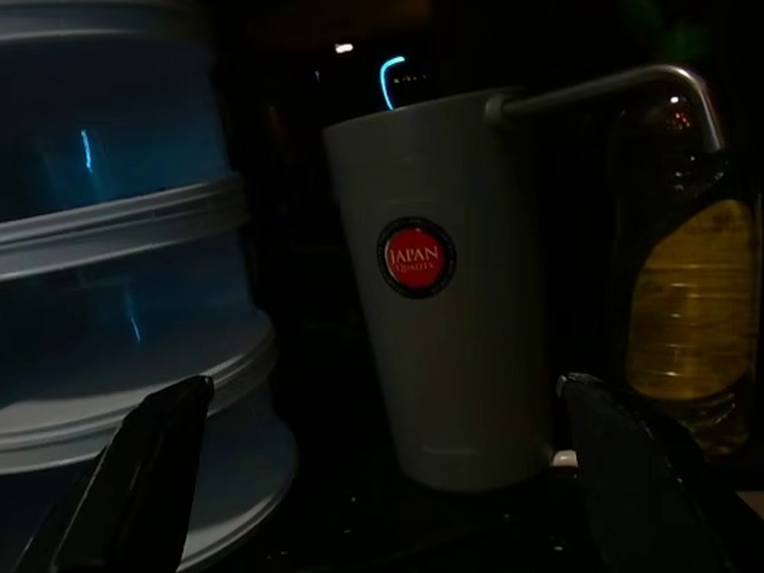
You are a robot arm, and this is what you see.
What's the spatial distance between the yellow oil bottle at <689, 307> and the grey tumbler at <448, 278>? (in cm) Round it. 16 centimeters
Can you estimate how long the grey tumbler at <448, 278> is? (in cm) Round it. 23 centimeters
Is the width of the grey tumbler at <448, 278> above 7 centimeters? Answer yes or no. yes
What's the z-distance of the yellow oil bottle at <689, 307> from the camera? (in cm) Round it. 36 centimeters
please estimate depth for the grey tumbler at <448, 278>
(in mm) 322 millimeters
